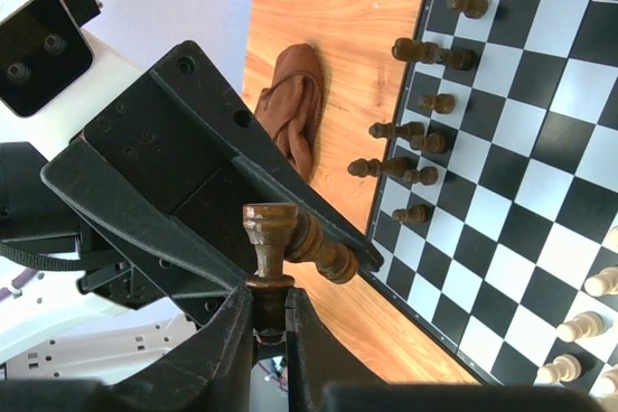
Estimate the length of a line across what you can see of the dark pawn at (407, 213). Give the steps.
Physical span ~ 3.1 cm
Edge pixels: (393, 213), (429, 213)
Span in pixels = 429 - 393 = 36 px
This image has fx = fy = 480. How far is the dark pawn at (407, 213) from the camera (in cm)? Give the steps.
Depth = focal length * physical span / span in pixels = 480 * 3.1 / 36 = 41.3 cm
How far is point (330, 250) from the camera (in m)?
0.164
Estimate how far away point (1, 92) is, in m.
0.185
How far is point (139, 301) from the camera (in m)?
0.353
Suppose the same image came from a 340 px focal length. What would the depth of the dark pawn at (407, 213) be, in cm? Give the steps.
Depth = focal length * physical span / span in pixels = 340 * 3.1 / 36 = 29.3 cm
